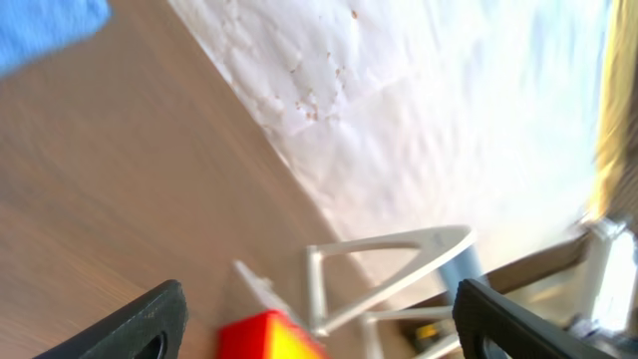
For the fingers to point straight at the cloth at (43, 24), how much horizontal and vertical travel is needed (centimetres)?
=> Left 23.2 cm, up 7.1 cm.
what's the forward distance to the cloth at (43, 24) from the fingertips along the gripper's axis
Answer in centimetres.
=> Approximately 20.4 cm.
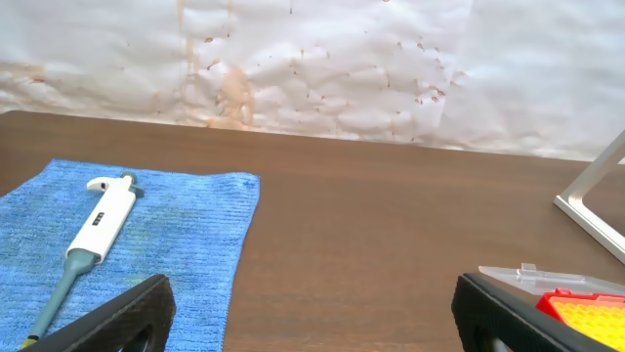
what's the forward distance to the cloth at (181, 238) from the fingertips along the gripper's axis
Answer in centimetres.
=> Approximately 19.8 cm.
